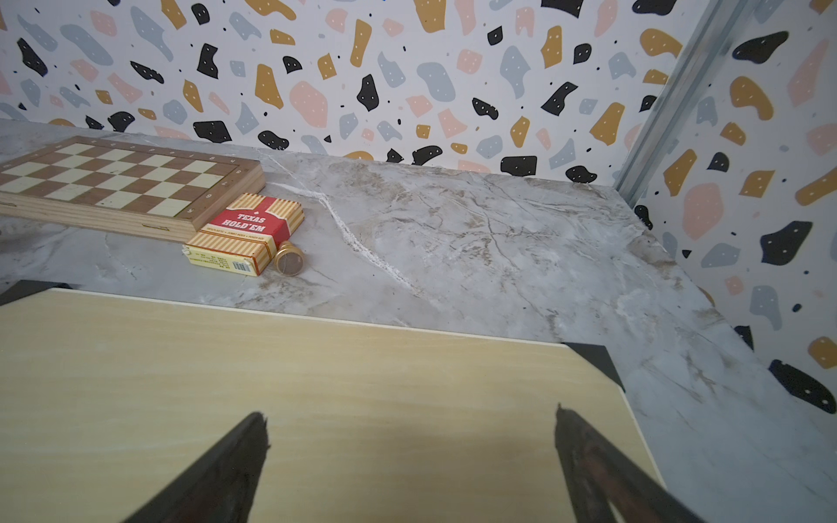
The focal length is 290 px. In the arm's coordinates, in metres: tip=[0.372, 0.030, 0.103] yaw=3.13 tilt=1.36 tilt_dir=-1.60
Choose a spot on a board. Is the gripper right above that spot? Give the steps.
Board: pixel (100, 184)
Spot straight below the gripper: (401, 510)
Offset right in the image ≈ -0.311 m
Offset up in the image ≈ 0.228 m
Image right, in the arm's axes = (cos(yaw), sin(yaw)) = (cos(3.13), sin(3.13)) = (-1.000, 0.012)
Image up, in the arm's axes = (-sin(yaw), cos(yaw)) = (-0.012, -1.000)
Move = offset right × image right + offset up × image up = -0.311 × (-1.000, 0.012) + 0.228 × (-0.012, -1.000) = (0.308, -0.232) m
New position = tip + move = (0.372, 0.030) + (0.308, -0.232) = (0.680, -0.202) m
Distance to move = √(0.308² + (-0.232)²) = 0.386 m
Lined up (within 0.02 m)? 0.386 ≥ 0.02, so no
